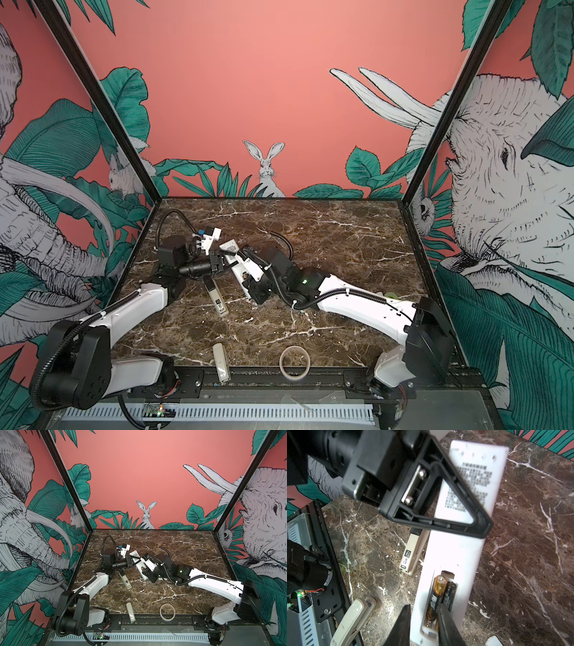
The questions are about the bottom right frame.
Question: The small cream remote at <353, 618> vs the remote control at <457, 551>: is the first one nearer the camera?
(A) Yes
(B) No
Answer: (B) No

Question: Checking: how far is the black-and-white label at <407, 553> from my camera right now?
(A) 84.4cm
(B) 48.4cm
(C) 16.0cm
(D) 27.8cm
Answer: (D) 27.8cm

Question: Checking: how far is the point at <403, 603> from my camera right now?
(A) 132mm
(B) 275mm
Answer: (B) 275mm

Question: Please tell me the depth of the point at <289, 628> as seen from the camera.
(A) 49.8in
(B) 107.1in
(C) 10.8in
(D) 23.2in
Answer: (C) 10.8in

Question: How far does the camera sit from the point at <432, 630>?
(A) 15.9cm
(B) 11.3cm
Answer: (B) 11.3cm

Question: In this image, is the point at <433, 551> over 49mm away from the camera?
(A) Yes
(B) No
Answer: (A) Yes

